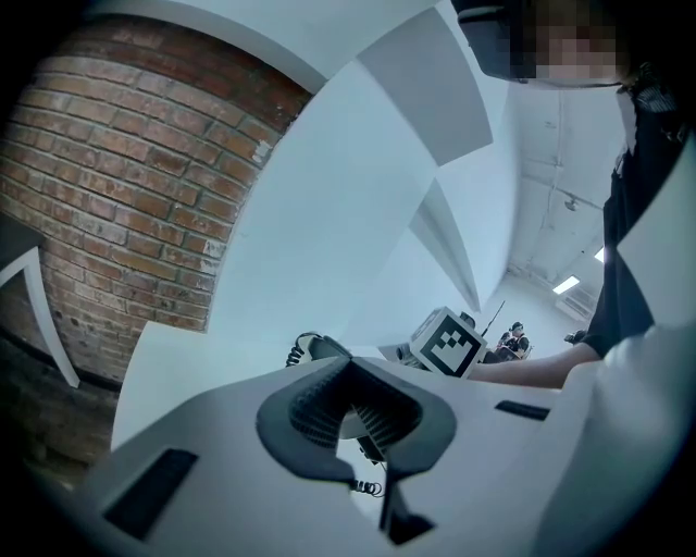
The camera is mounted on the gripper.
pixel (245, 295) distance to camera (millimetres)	341
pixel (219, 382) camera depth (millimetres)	261
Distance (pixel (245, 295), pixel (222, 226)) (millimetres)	157
